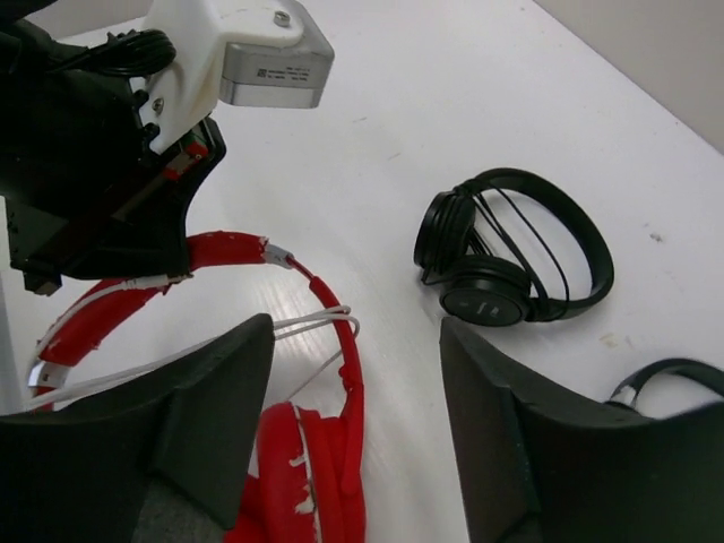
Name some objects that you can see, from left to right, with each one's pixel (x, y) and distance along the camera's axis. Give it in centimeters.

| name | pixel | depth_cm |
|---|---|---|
| black headphones | [482, 289] | 32.8 |
| black headphones | [626, 395] | 31.4 |

